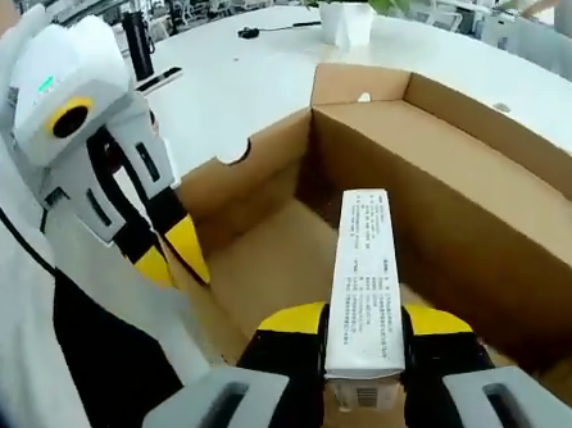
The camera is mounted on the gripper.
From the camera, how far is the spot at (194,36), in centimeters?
105.3 cm
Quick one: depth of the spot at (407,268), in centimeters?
20.2 cm
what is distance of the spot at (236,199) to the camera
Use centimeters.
22.2 cm
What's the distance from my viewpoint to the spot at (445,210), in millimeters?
151 mm
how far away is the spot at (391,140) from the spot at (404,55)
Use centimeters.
53.5 cm
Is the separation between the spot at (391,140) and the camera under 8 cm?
no
